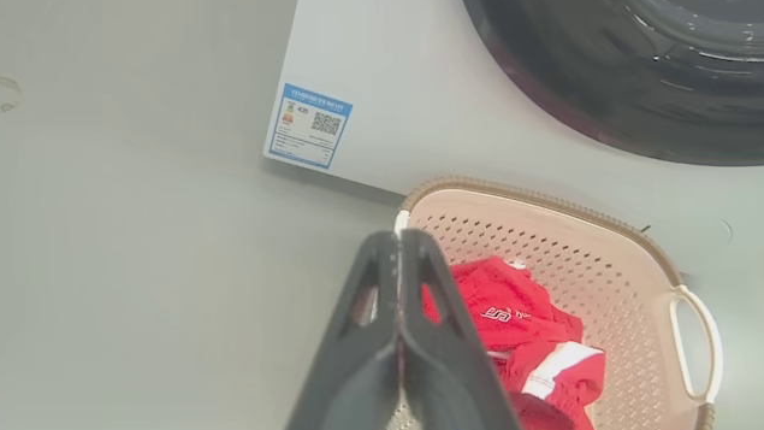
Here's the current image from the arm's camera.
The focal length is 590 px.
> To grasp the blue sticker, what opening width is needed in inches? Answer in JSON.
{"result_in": 2.7}
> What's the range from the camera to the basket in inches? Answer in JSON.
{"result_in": 25.4}
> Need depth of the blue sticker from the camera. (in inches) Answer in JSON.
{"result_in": 23.7}
